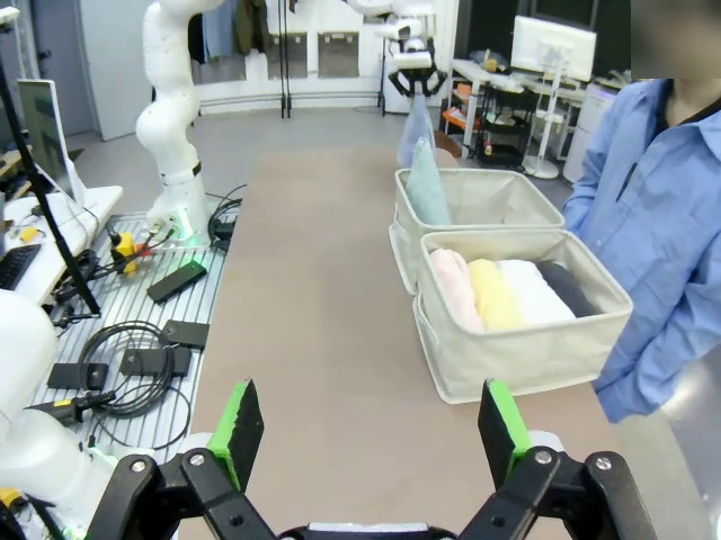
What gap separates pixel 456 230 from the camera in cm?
62.5

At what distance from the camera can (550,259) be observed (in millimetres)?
677

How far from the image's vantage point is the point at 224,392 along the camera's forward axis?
0.548m

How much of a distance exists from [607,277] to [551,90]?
2.890m

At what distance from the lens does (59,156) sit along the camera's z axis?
0.833 meters

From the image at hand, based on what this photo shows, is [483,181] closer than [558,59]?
Yes

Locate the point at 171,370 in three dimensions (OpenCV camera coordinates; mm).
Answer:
(-368, 177, 723)

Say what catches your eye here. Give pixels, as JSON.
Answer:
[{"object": "pink roll", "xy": [453, 287]}]

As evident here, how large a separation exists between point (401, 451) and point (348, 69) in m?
4.243

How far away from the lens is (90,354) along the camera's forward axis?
0.728 meters

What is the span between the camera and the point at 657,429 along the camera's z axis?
4.572 feet

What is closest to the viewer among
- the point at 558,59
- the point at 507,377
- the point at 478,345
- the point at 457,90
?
the point at 478,345

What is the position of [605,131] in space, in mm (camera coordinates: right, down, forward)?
(534, -326, 740)

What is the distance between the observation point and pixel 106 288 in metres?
0.900

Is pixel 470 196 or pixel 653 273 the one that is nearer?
pixel 653 273

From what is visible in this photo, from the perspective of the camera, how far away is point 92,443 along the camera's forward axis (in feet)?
1.796

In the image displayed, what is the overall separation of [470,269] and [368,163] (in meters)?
0.589

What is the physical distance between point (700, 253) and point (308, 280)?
68.3cm
